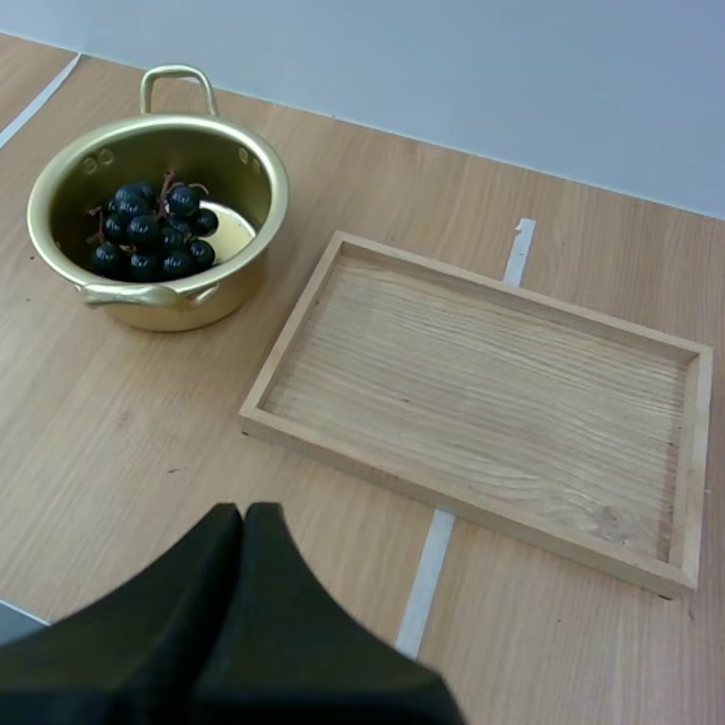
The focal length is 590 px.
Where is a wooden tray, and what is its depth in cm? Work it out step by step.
Pixel: (280, 428)
Opposite edges: (289, 317), (702, 478)
Size in the image = √((702 - 289)² + (478 - 317)²) = 443 px
True size ≈ 26.2 cm
Distance from the camera = focal length · true size / size in the image = 590 · 26.2 / 443 = 34.9 cm
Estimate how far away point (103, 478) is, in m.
0.35
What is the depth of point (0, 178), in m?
0.49
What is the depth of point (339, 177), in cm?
48.8
